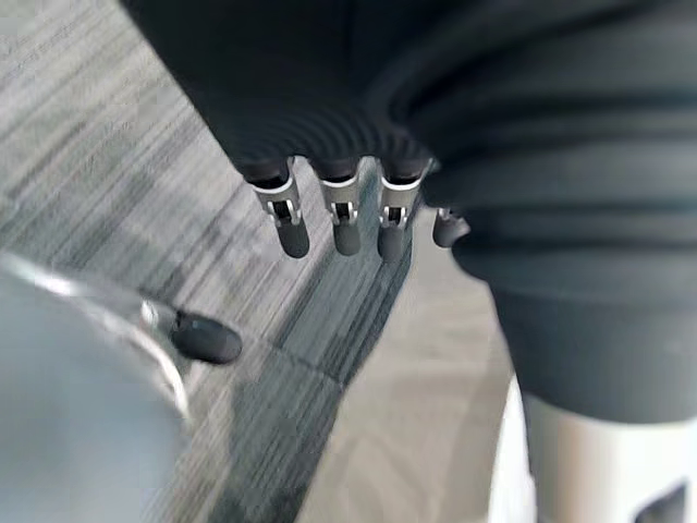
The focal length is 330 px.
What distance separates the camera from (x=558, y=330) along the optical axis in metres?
0.064

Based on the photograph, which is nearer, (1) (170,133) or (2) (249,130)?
(2) (249,130)

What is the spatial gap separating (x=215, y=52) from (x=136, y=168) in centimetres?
67.7

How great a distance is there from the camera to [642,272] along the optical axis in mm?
52

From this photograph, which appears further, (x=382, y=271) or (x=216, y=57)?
(x=382, y=271)

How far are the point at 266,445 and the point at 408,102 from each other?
0.629 m

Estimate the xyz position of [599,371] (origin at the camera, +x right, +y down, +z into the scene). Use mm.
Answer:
(46, 19, 63)

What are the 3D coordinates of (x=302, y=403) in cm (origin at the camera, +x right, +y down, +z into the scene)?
(-10.2, 24.1, 60.6)

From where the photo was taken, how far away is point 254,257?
0.638m

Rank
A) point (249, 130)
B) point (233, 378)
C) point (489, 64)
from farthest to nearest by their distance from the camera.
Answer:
1. point (233, 378)
2. point (249, 130)
3. point (489, 64)

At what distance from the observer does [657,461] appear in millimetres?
68

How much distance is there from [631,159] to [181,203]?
2.263 feet

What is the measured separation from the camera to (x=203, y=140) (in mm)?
646

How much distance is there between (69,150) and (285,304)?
18.13 inches

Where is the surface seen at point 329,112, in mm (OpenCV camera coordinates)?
(-6, -36, 75)

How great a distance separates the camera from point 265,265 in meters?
0.641

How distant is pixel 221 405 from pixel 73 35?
735 mm

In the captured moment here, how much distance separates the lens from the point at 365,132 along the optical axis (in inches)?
3.16

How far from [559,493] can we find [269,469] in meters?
0.596

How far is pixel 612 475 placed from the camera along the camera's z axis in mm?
71

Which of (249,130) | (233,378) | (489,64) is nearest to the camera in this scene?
(489,64)

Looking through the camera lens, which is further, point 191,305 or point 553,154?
point 191,305

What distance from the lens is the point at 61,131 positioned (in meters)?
0.575
